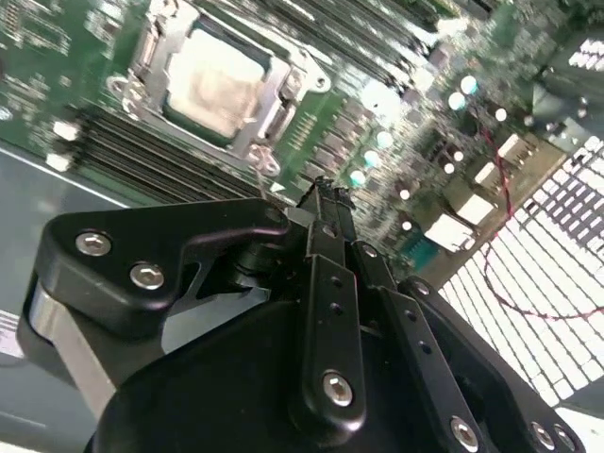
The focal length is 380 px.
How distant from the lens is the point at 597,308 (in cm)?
13.6

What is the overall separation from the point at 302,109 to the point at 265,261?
4.73 inches

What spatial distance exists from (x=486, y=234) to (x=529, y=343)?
6.6 centimetres

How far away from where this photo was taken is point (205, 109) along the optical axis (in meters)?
0.197

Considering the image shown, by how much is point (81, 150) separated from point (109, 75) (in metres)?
0.045

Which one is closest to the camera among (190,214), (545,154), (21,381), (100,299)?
(100,299)

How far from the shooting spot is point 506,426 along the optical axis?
0.080m

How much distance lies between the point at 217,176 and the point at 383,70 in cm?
11.0

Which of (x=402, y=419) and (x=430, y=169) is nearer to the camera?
(x=402, y=419)

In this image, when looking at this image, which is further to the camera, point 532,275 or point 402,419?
point 532,275

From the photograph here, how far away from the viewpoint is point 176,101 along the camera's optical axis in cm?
19.5

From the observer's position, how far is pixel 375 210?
0.772ft

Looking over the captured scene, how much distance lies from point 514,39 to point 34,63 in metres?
0.246

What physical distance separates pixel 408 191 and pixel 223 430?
0.629 ft

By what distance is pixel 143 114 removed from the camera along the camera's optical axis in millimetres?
205

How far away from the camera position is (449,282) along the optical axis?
8.48 inches

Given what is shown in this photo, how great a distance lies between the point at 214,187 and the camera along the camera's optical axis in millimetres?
227

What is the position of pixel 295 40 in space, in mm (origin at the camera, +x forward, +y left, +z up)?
(185, 2, 92)

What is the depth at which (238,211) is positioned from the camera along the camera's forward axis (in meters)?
0.103

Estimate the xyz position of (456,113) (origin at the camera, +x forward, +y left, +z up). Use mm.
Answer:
(202, -85, 60)

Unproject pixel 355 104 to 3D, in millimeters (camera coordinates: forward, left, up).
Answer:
(198, -29, 64)

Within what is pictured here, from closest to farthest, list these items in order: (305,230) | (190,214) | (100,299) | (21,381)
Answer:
1. (100,299)
2. (190,214)
3. (305,230)
4. (21,381)

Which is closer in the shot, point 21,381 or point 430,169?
point 430,169
